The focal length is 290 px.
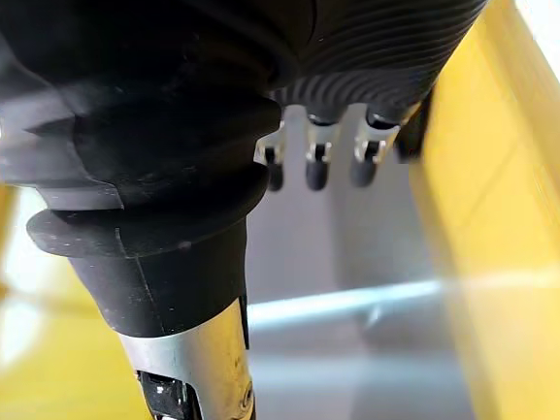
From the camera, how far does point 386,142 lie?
164mm

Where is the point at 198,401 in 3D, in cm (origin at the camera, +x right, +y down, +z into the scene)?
(-2.5, 6.0, 8.9)

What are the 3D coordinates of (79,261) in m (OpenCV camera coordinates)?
(-0.046, 0.012, 0.065)

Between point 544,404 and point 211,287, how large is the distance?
23.5 cm

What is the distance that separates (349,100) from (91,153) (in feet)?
0.28

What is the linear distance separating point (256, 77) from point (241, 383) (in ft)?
0.31

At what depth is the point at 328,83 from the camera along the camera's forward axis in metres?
0.10

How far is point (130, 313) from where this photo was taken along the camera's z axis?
73mm

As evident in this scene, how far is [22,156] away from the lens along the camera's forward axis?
5.3 cm

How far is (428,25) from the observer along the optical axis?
0.256 ft

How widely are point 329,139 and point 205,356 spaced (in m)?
0.13

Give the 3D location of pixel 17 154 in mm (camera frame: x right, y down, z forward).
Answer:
(-48, -10, 53)

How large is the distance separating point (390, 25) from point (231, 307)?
0.285ft

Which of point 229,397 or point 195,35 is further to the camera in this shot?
point 229,397

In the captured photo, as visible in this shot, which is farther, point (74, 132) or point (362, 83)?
point (362, 83)

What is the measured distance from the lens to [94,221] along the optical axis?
0.06 metres

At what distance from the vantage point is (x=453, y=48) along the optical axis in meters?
0.09

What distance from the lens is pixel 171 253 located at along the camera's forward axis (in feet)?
0.22

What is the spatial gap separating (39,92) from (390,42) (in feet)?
0.26

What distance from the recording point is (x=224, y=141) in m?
0.06

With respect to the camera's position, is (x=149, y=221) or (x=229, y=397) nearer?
(x=149, y=221)
